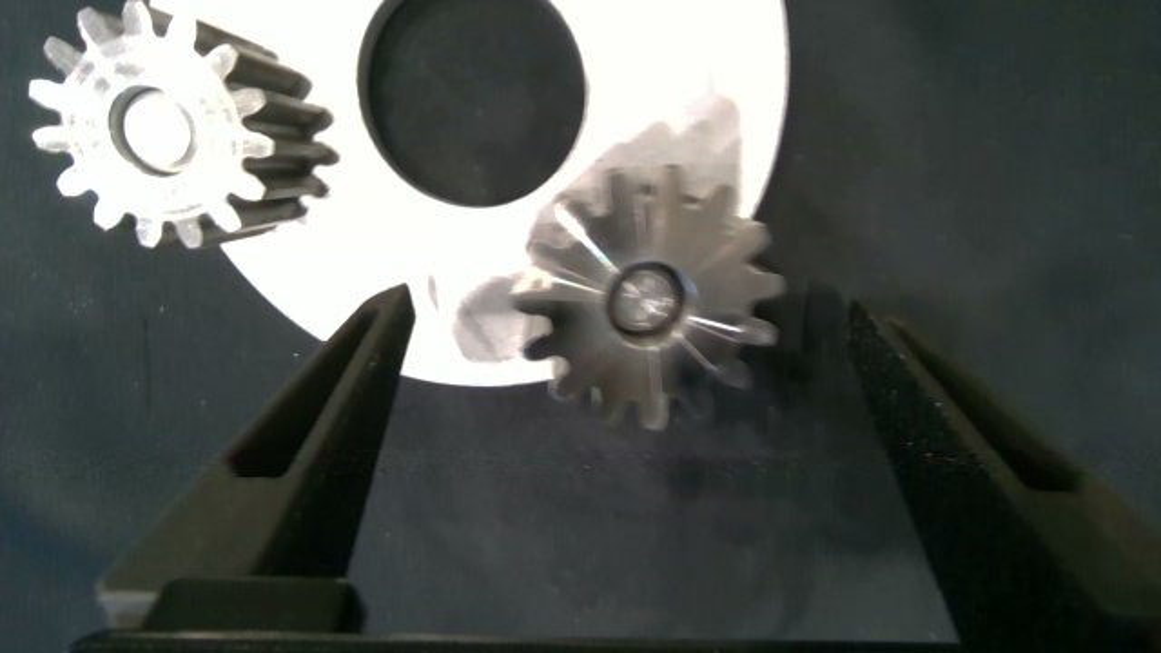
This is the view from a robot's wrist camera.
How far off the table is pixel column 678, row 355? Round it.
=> 0.04 m
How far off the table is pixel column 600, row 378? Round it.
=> 0.04 m
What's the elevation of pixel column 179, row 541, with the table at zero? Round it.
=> 0.09 m
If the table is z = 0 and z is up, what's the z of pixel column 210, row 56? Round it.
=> 0.04 m
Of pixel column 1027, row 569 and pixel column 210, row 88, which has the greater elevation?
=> Pixel column 1027, row 569
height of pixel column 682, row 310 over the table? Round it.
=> 0.04 m
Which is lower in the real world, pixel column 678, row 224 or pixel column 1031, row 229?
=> Pixel column 1031, row 229
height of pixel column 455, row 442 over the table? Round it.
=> 0.00 m
